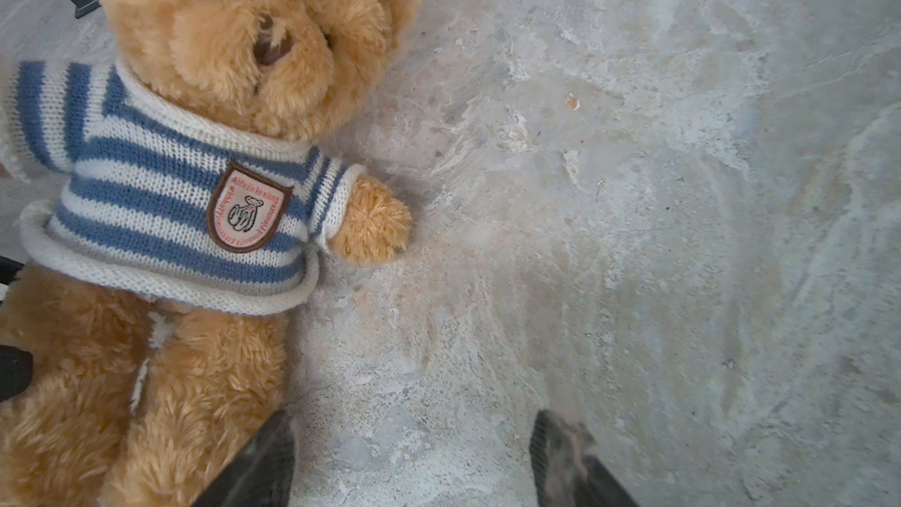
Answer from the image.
the paw @ column 375, row 231 width (real): 3.7 cm
more remote of the blue-and-white striped knitted sweater and the paw @ column 375, row 231: the paw
